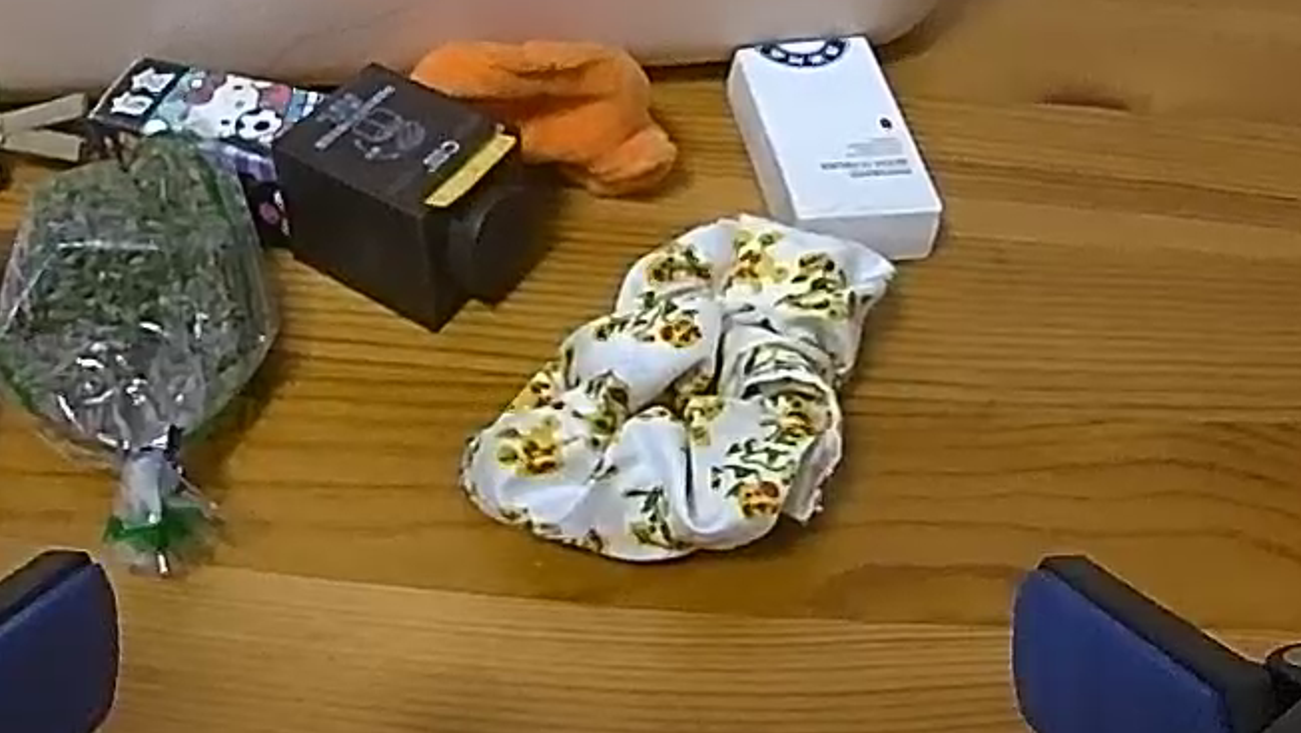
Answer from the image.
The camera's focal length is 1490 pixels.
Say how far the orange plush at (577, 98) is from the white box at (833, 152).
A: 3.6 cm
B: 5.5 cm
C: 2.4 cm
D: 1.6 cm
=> B: 5.5 cm
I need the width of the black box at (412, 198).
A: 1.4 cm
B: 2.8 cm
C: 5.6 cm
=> C: 5.6 cm
